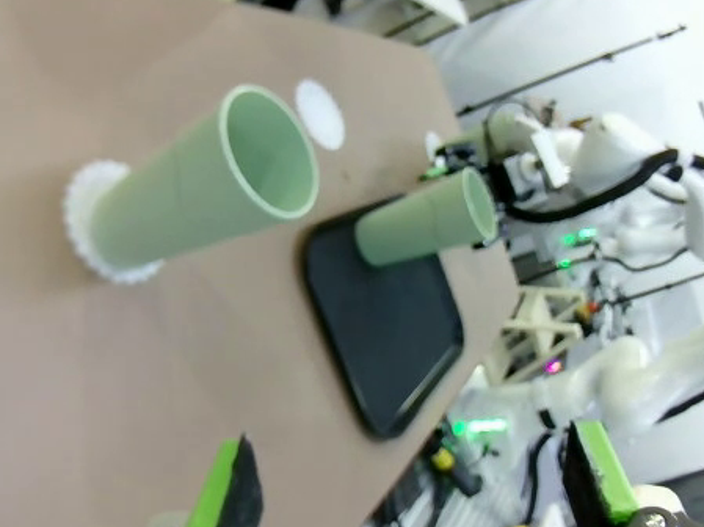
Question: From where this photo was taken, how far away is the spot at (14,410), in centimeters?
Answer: 30.9

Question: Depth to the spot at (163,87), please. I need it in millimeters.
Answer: 502

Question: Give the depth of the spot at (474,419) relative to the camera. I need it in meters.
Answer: 1.141

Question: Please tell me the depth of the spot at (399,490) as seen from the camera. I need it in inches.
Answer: 34.4

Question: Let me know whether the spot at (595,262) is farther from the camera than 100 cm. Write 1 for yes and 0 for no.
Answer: 1

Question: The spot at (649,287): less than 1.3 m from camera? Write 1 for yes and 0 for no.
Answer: 0

